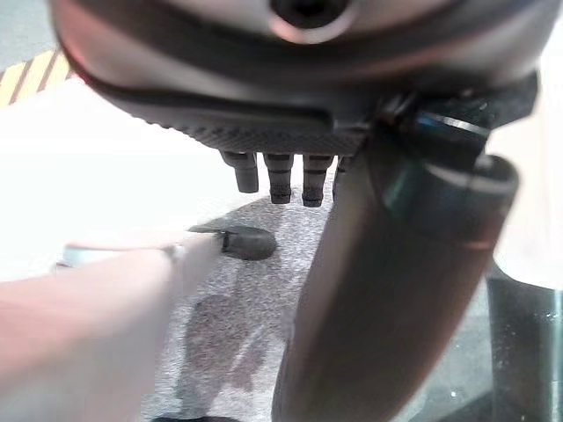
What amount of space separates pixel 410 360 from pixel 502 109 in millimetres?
63

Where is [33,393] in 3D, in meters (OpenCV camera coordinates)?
(-0.103, 0.068, 0.103)

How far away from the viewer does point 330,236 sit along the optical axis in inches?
2.96

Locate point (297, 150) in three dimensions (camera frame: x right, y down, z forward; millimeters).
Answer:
(1, -22, 81)

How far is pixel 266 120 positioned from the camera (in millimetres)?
61

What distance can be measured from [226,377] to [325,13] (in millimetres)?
633

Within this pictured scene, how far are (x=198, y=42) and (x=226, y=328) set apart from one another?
22.97 inches

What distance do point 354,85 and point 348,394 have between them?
8.4cm

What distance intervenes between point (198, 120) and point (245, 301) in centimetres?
54.5

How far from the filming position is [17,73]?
56.4cm

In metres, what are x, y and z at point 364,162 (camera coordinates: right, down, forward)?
(0.017, -0.014, 0.062)

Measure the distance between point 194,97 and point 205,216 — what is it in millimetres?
545

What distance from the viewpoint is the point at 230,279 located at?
1.860ft

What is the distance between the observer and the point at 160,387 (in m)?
0.530

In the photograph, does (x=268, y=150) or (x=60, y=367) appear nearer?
(x=268, y=150)

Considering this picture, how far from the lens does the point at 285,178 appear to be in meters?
0.192

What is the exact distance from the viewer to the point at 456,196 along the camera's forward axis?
0.053 meters

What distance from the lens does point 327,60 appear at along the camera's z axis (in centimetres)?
4.8

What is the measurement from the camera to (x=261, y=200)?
23.20 inches

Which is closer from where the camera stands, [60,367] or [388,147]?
[388,147]

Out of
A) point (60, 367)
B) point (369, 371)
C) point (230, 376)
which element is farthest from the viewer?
point (230, 376)

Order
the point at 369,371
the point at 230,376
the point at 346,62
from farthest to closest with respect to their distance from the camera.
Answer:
the point at 230,376 > the point at 369,371 > the point at 346,62
